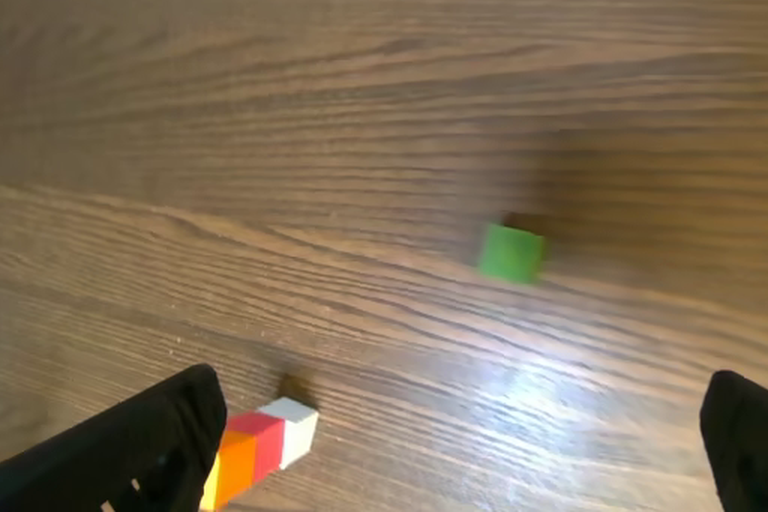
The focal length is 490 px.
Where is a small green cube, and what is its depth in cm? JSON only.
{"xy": [512, 252], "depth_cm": 24.5}
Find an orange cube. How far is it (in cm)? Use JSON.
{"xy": [237, 455], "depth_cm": 23.3}
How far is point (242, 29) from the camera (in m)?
0.323
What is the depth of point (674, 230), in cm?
24.7
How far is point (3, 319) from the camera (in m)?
0.369
